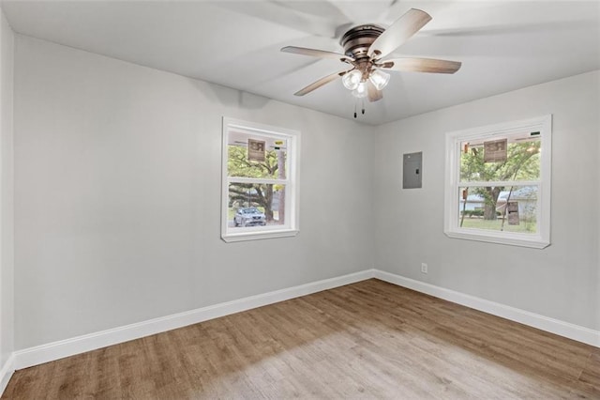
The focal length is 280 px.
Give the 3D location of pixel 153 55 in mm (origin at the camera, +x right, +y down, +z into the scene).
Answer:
(-1236, -1212, 2367)

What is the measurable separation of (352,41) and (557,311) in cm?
315

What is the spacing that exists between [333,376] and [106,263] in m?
2.07

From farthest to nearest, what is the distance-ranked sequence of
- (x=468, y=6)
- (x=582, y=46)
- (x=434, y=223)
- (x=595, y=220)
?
(x=434, y=223)
(x=595, y=220)
(x=582, y=46)
(x=468, y=6)

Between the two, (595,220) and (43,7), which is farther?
(595,220)

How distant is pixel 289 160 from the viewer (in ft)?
12.0

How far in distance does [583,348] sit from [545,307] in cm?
42

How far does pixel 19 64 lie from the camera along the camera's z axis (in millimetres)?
2064

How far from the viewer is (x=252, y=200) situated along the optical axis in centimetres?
343

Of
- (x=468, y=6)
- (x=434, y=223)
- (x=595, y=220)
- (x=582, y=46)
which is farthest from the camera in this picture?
(x=434, y=223)

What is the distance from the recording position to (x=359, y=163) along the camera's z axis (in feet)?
14.2

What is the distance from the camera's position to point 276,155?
360 cm

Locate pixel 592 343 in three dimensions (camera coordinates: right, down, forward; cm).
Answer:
(261, 128, 251)

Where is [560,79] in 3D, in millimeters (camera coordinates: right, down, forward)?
(2519, -1167, 2721)

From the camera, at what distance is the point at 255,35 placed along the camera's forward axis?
2.04m

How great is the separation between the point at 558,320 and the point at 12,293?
4.67 m

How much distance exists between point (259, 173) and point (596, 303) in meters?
3.53

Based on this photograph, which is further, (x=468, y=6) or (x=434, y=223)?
(x=434, y=223)

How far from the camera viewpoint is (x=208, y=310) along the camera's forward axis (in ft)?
9.65

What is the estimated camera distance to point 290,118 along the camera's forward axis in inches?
140

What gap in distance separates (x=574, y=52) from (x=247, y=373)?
3544 millimetres

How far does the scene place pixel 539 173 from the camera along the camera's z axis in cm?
292

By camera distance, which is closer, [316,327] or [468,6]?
[468,6]
